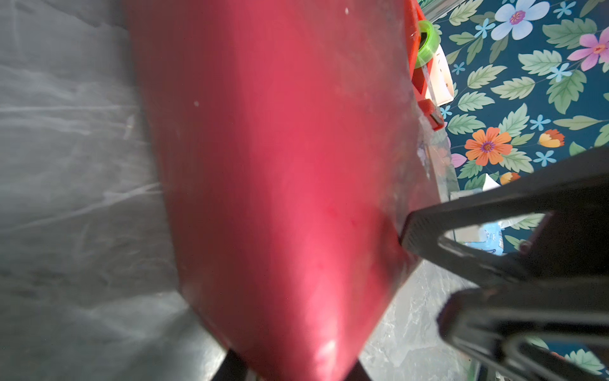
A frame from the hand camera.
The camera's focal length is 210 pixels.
What's the 3D distance the surface at x=94, y=115 to the surface at x=146, y=239 in mm? Format: JSON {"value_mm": 53}
What's the 3D distance the surface at x=507, y=141 to the surface at x=329, y=63 in mm? Format: JSON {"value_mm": 690}
What's the 3D distance the surface at x=516, y=140 to the surface at x=344, y=194 in mm? Format: JSON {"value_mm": 693}
